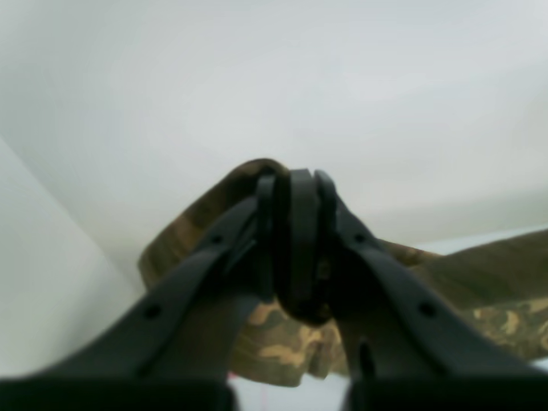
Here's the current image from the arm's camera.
nearer item, the point at x=269, y=87 vs the point at x=228, y=245:
the point at x=228, y=245
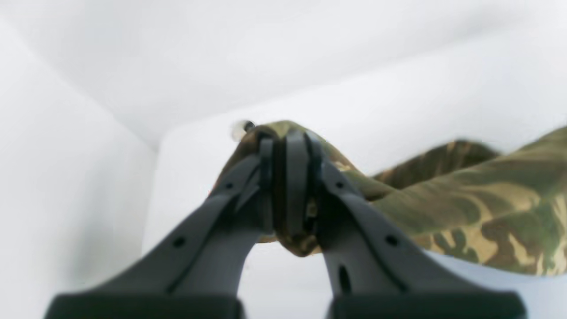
nearer item, the point at x=198, y=246 vs the point at x=38, y=184:
the point at x=198, y=246
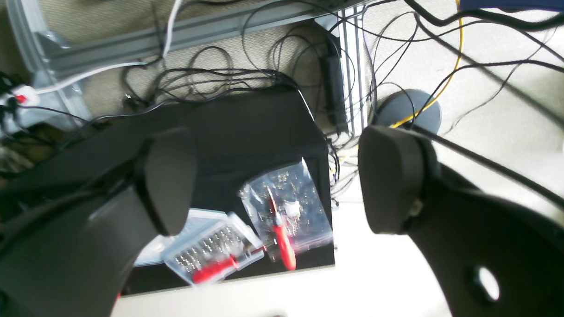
nearer item, the point at x=257, y=66 vs the point at x=449, y=240:
the point at x=449, y=240
